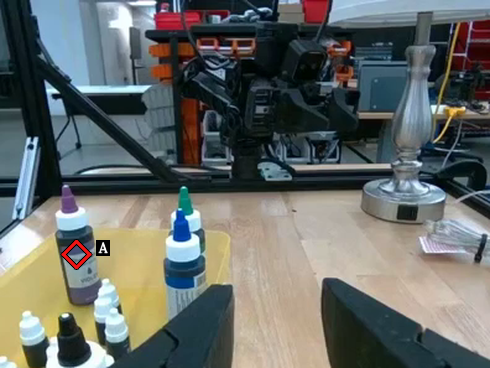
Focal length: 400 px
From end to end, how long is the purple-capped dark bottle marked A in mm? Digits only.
119
